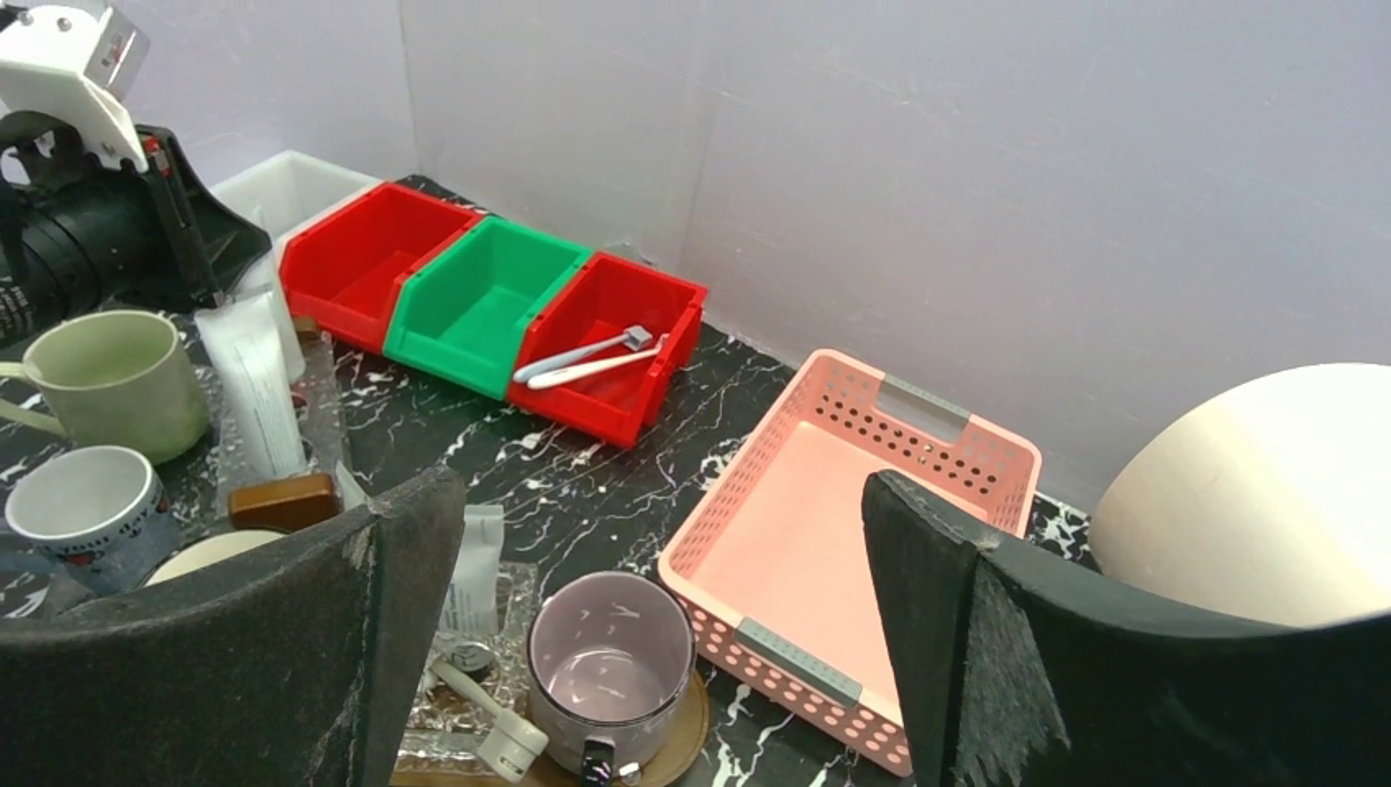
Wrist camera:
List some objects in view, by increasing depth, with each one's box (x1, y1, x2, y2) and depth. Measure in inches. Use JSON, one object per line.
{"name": "clear plastic tray", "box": [395, 562, 540, 777], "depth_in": 13.4}
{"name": "white round container", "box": [1089, 364, 1391, 626], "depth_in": 16.1}
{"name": "white patterned cup", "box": [5, 446, 182, 595], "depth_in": 17.1}
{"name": "purple mug", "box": [528, 572, 696, 787], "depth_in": 17.3}
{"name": "brown wooden block", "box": [228, 472, 340, 533], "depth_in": 17.6}
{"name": "clear plastic tray", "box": [198, 333, 351, 523], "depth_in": 20.5}
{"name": "green mug", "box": [0, 310, 210, 464], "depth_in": 20.9}
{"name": "pink plastic basket", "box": [659, 351, 1042, 776], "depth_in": 21.9}
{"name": "brown wooden block", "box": [292, 316, 322, 344], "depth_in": 22.1}
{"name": "red plastic bin", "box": [507, 252, 707, 449], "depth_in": 28.1}
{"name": "red plastic bin", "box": [280, 184, 484, 354], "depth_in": 28.1}
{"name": "green plastic bin", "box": [384, 216, 591, 400], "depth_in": 28.1}

